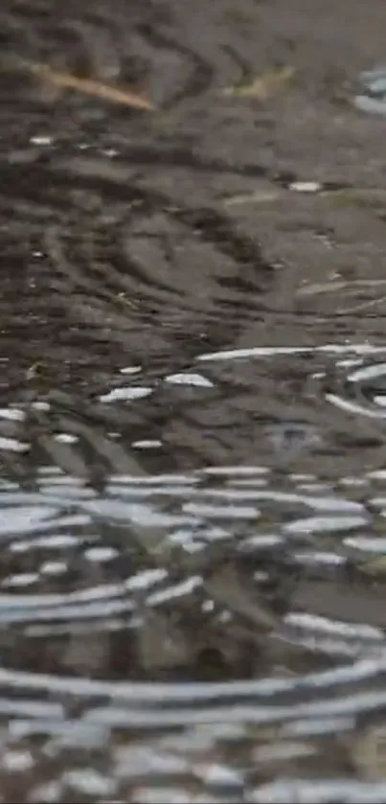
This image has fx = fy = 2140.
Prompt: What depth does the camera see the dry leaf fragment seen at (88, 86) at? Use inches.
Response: 33.8 inches

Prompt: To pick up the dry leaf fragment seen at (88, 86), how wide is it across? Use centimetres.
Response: 0.6 centimetres

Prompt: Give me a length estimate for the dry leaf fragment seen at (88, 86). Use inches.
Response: 2.2 inches

